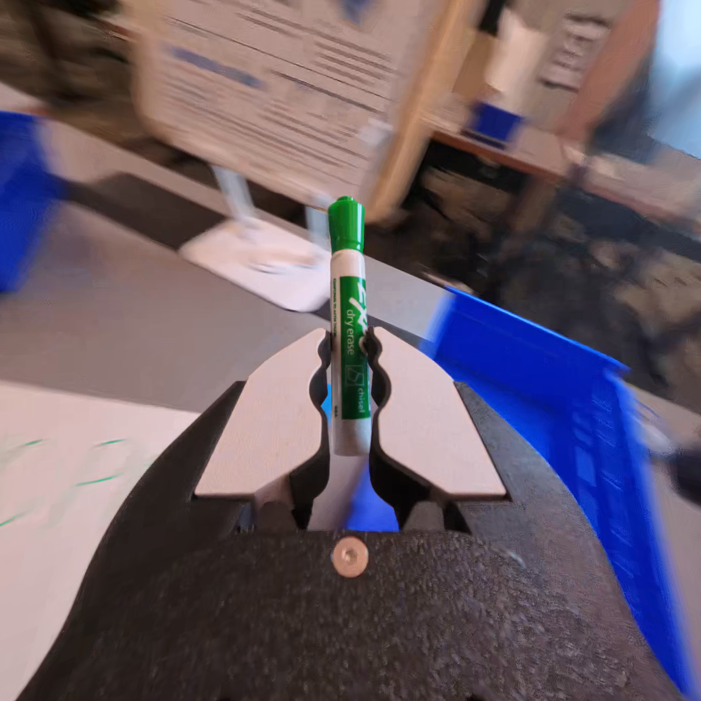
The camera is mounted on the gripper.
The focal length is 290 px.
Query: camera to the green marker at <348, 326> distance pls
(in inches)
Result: 5.1
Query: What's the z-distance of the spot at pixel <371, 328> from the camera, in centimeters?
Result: 12.4
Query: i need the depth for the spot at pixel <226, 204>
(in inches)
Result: 22.4
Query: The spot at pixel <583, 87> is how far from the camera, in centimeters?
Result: 173.8
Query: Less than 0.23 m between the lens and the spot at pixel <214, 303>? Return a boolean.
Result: false
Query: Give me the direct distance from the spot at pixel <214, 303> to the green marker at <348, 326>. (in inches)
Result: 13.4
